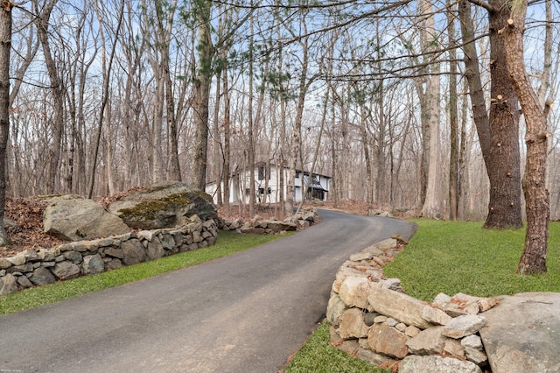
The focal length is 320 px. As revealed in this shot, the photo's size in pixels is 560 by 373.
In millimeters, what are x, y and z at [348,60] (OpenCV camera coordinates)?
(1498, -2737, 7062)

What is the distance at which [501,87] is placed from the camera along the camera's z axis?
8.45 metres

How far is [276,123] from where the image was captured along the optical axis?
29391mm

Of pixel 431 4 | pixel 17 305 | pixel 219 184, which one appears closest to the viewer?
pixel 17 305

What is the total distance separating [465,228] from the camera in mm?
10023

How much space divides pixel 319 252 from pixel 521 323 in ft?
20.0

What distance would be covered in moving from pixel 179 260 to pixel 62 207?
10.7ft

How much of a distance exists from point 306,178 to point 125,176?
20.7 m

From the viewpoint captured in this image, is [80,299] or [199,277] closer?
[80,299]

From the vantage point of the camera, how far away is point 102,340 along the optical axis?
3918 mm

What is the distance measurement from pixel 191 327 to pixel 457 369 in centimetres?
312

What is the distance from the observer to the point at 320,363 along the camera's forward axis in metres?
3.38

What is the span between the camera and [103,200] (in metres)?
10.0

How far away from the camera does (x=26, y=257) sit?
604 centimetres

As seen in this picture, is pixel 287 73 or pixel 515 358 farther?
pixel 287 73

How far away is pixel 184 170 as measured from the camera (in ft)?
121

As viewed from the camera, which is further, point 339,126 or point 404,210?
point 339,126

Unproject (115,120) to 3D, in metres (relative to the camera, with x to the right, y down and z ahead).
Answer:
(-14.68, -5.88, 28.83)

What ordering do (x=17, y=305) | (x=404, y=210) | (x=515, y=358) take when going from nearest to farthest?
(x=515, y=358)
(x=17, y=305)
(x=404, y=210)

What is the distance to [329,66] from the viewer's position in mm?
8039

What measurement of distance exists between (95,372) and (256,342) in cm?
169

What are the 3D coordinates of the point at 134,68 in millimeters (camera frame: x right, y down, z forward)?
(-7610, -6148, 16922)

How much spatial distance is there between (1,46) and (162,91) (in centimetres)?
799
